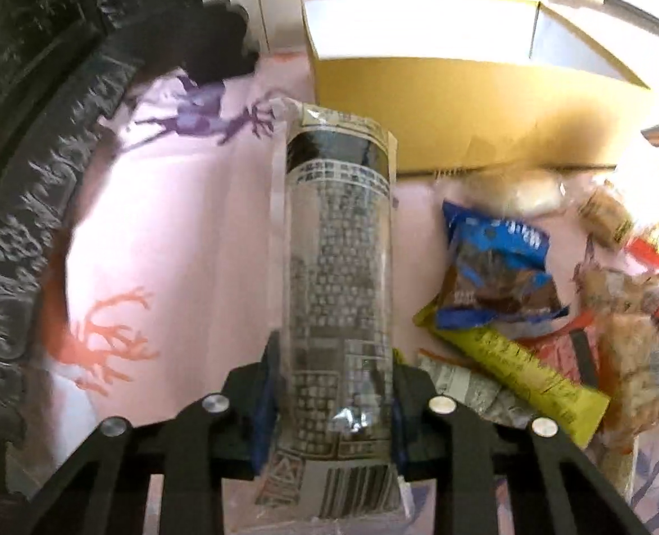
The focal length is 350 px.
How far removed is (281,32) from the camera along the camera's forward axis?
0.430 meters

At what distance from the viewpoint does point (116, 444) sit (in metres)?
0.057

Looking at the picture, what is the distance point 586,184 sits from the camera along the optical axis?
0.276m

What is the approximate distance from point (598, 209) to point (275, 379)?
1.029 feet

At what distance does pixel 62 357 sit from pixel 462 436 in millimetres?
288

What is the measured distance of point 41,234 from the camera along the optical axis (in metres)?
0.202

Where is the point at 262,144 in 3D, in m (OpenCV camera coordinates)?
(-0.067, -0.122, 0.325)

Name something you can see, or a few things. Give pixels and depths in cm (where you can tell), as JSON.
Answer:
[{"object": "open yellow box", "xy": [473, 120], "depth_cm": 22.6}, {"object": "long clear printed snack pack", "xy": [336, 300]}]

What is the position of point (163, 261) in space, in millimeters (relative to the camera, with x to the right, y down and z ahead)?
(-136, -4, 262)

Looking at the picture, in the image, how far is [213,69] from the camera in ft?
1.291

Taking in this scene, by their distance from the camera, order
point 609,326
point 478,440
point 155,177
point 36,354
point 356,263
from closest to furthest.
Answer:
point 478,440
point 356,263
point 609,326
point 36,354
point 155,177

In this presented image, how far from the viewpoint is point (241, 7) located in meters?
0.341

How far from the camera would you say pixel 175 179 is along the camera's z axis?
310 millimetres

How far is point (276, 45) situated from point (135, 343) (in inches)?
18.17

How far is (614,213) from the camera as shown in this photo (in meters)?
0.236

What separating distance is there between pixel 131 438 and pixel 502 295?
0.660 ft

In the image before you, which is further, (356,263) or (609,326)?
(609,326)

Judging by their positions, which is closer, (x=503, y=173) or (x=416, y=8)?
(x=503, y=173)
